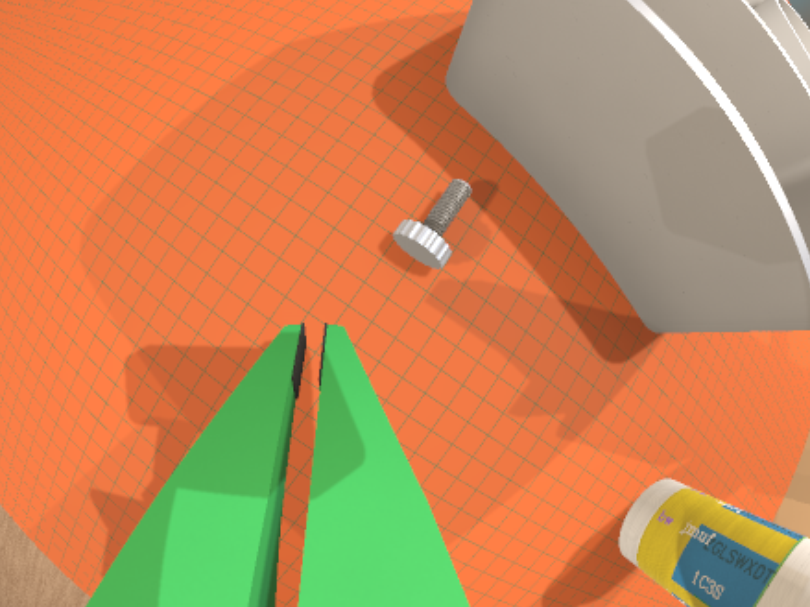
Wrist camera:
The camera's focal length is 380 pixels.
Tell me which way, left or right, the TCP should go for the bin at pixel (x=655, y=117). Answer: right
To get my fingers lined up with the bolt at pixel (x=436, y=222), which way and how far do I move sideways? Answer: 35 millimeters to the right
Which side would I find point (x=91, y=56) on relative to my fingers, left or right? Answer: left
